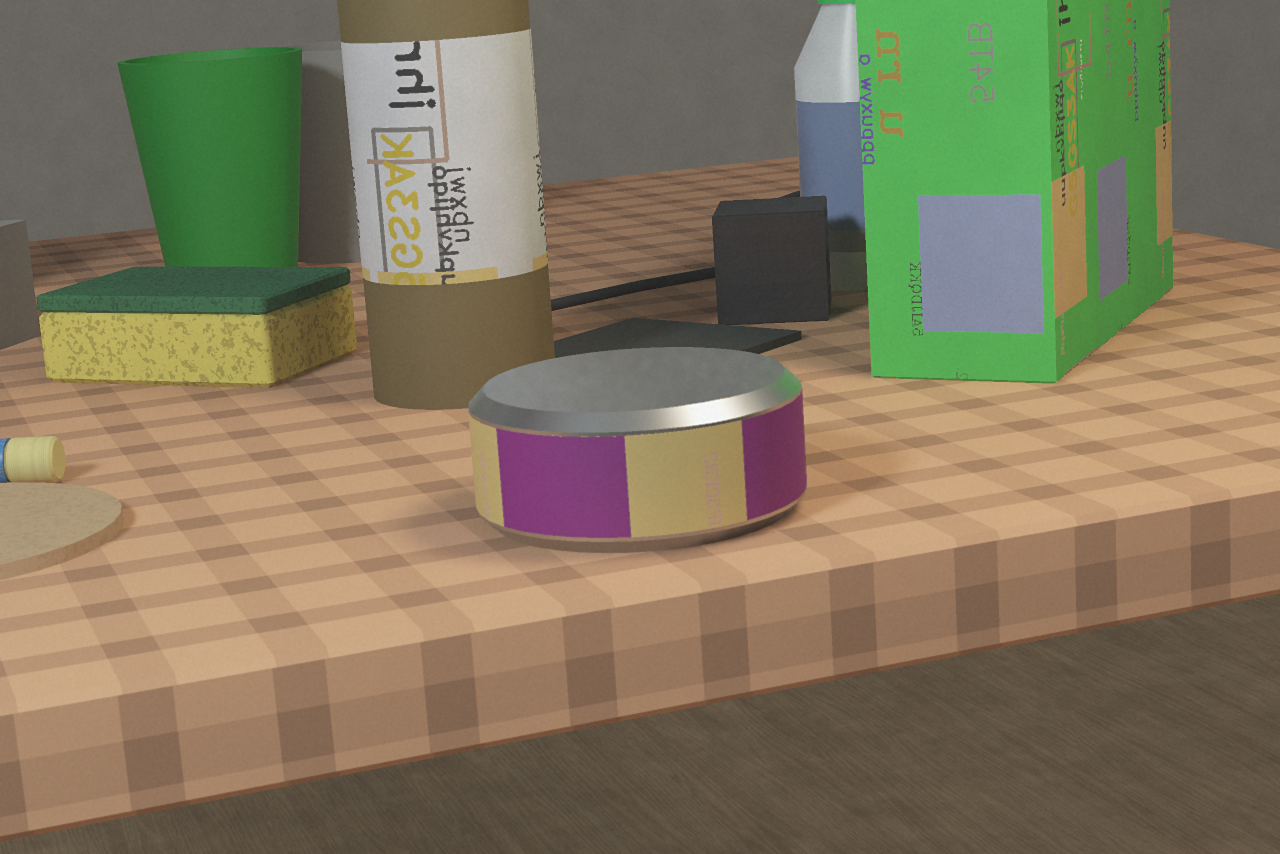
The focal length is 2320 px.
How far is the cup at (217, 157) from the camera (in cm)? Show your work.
True span ≈ 6.6 cm
Edge pixels: (139, 157), (299, 157)
Span in the image = 299 - 139 = 160 px
Depth = focal length · true span / span in the image = 2320 · 6.6 / 160 = 95.7 cm
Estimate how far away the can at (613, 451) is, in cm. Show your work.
True span ≈ 8.3 cm
Edge pixels: (472, 461), (804, 439)
Span in the image = √((804 - 472)² + (461 - 439)²) = 333 px
Depth = focal length · true span / span in the image = 2320 · 8.3 / 333 = 57.8 cm
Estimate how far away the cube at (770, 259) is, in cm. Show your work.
True span ≈ 4.6 cm
Edge pixels: (768, 198), (774, 322)
Span in the image = √((774 - 768)² + (322 - 198)²) = 124 px
Depth = focal length · true span / span in the image = 2320 · 4.6 / 124 = 86.1 cm
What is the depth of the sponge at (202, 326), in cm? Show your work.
True span ≈ 10.9 cm
Edge pixels: (40, 326), (354, 327)
Span in the image = √((354 - 40)² + (327 - 326)²) = 314 px
Depth = focal length · true span / span in the image = 2320 · 10.9 / 314 = 80.5 cm
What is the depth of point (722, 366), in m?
0.595
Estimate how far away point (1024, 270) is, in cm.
70.5
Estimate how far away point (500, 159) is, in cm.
71.9
